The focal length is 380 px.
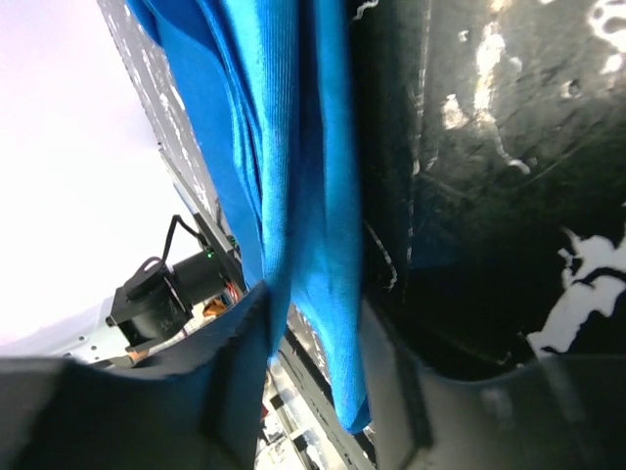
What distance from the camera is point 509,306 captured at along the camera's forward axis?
0.084 meters

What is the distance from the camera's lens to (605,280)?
0.202 feet

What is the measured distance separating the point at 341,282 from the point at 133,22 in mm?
338

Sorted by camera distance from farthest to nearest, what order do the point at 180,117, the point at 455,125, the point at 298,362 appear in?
the point at 298,362, the point at 180,117, the point at 455,125

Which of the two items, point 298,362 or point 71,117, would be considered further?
point 71,117

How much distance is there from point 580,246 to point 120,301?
498mm

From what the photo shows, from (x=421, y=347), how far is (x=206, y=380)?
0.150 feet

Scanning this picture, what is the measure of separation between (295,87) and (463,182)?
0.158 feet

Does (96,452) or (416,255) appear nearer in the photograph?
(96,452)

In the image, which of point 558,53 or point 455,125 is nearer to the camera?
point 558,53

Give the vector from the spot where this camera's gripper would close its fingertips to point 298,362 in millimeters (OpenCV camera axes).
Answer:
(-16, 104, 234)

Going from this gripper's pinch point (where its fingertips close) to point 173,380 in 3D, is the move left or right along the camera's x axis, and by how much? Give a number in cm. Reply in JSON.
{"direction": "left", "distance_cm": 1.7}

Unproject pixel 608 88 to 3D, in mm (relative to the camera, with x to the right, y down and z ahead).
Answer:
(38, -20, 49)

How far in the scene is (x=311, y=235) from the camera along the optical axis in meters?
0.133

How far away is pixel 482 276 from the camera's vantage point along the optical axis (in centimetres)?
8.8

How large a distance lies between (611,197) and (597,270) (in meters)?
0.014

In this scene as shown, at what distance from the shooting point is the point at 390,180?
0.335 feet

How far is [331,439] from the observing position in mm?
406

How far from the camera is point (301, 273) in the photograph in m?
0.155

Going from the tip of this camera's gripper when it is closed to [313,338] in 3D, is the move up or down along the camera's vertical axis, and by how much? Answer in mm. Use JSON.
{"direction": "down", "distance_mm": 52}

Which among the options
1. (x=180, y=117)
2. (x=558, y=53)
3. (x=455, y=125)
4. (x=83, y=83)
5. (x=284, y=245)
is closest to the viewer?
(x=558, y=53)

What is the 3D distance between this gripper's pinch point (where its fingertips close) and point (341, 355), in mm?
30

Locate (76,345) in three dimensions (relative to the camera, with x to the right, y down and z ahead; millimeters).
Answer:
(-288, 127, 455)

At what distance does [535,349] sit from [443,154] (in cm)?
4.7

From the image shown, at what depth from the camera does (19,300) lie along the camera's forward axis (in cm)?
72.3

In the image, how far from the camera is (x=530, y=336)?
0.083 metres

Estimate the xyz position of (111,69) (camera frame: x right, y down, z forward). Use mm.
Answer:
(-323, -267, 595)
